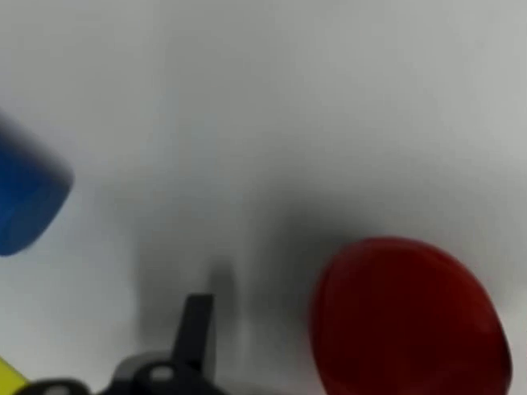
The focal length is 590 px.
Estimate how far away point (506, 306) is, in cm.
18.7
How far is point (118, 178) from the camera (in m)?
0.195
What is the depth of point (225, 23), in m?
0.190
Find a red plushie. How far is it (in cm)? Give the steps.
Position in the image: (409, 345)
Edges: (319, 379), (492, 304)
Span in the image = √((492 − 319)² + (379 − 304)²) = 189 px
Physical span ≈ 5.1 cm
Distance from the camera = focal length × physical span ÷ span in the image = 590 × 5.1 ÷ 189 = 15.9 cm
